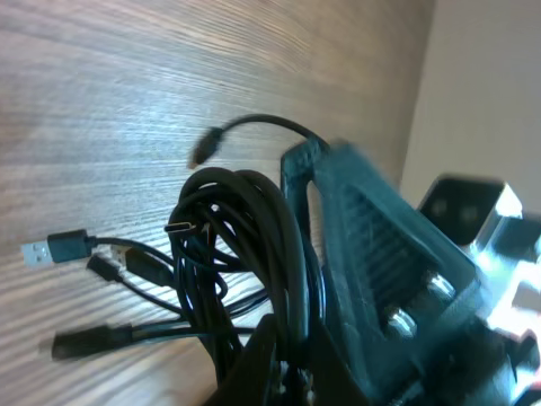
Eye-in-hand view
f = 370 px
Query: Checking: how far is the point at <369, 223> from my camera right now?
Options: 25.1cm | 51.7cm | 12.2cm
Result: 12.2cm
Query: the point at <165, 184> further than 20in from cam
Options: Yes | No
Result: No
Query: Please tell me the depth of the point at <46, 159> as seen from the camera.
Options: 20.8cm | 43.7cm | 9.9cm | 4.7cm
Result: 20.8cm
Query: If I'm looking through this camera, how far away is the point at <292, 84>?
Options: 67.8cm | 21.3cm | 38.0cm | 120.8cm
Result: 38.0cm
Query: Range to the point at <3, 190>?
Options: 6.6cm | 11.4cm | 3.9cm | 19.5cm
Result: 19.5cm
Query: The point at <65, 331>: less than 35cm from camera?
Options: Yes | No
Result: Yes
